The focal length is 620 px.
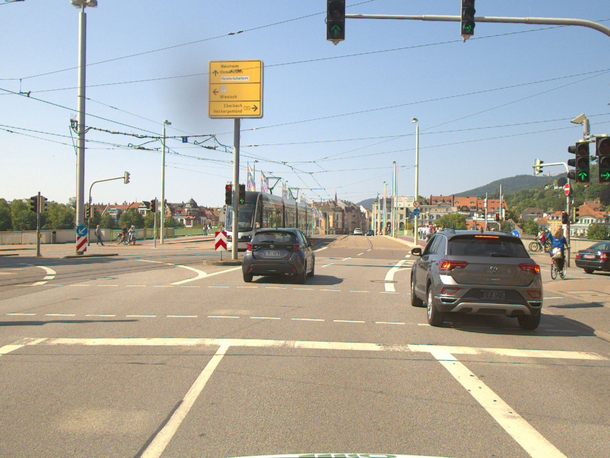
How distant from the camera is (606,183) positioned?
12791 millimetres

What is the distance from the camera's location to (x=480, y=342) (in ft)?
29.0

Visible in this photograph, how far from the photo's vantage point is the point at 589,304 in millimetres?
13378

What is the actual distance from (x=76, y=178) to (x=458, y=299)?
89.1ft

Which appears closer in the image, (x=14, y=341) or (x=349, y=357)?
(x=349, y=357)

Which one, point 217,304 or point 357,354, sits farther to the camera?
point 217,304

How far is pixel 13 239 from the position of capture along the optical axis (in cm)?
5260

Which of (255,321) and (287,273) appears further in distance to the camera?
(287,273)

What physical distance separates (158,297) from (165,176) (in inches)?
1762

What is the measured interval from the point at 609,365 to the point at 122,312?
7.93 meters

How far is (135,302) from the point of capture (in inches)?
491

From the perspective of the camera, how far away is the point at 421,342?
8.50 m

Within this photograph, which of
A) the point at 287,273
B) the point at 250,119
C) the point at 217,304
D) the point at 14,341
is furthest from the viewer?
the point at 250,119

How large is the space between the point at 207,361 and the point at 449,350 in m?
3.09

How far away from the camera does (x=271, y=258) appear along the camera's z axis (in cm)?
1630

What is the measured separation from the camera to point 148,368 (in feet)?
22.2

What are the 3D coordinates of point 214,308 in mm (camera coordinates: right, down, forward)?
(-1712, 1419, 11638)

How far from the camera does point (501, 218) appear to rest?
44.7 m

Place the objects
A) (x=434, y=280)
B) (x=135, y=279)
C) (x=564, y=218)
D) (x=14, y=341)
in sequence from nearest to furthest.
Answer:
(x=14, y=341) → (x=434, y=280) → (x=135, y=279) → (x=564, y=218)

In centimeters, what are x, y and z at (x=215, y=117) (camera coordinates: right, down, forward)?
(-376, -448, 2596)

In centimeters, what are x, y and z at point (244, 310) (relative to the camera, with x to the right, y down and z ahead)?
(-111, 141, 1128)

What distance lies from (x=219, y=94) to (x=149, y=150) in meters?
5.87

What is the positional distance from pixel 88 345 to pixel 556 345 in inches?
249
